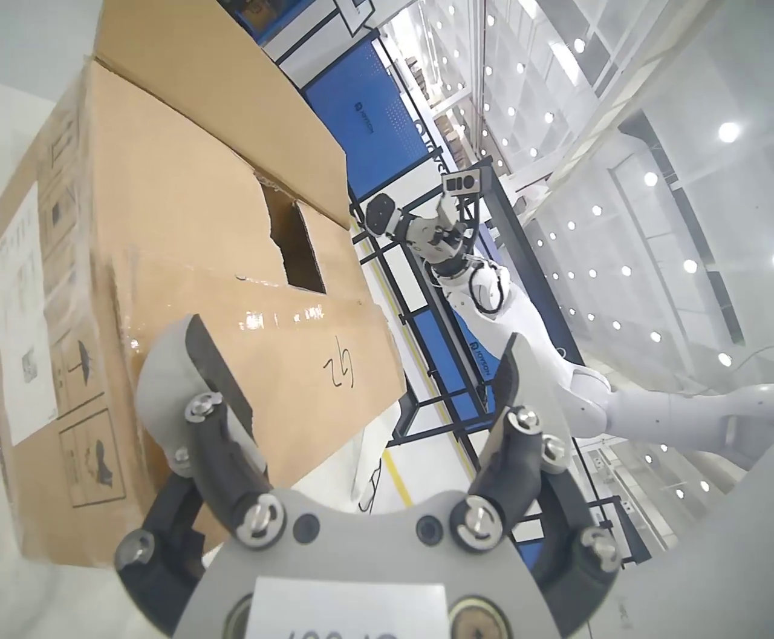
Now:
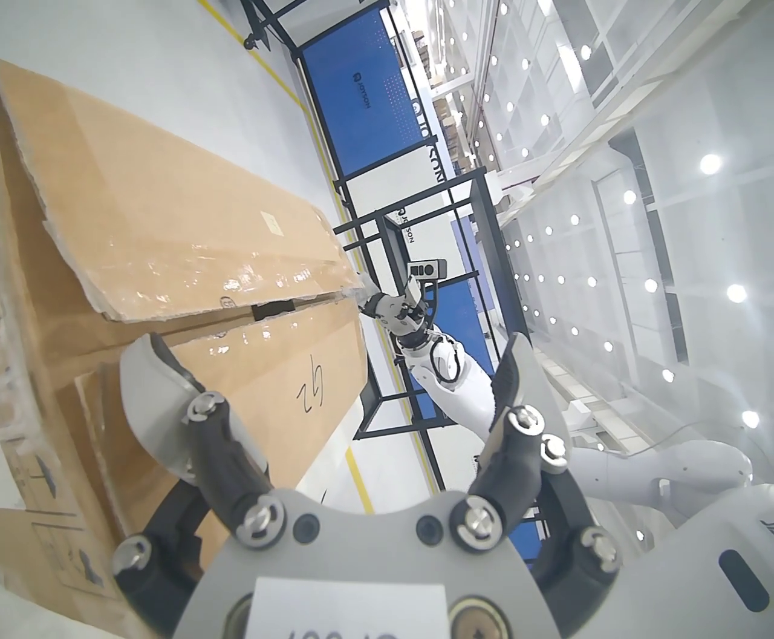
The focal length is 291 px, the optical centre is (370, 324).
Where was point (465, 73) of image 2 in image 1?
[462, 88]
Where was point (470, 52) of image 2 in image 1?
[464, 67]
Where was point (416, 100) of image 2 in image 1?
[418, 121]
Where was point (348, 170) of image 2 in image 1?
[360, 193]
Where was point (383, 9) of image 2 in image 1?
[375, 40]
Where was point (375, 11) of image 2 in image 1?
[367, 43]
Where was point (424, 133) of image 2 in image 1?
[430, 149]
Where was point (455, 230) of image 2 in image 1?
hidden
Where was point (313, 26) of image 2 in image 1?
[312, 68]
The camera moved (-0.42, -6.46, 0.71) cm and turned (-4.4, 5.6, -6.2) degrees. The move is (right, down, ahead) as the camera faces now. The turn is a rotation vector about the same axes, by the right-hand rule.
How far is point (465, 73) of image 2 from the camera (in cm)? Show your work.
Same point in image 1: (462, 88)
Lens distortion: too large to triangulate
Depth: about 499.1 cm
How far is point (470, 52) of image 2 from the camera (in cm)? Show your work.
Same point in image 1: (464, 67)
Lens distortion: too large to triangulate
Depth: about 476.9 cm
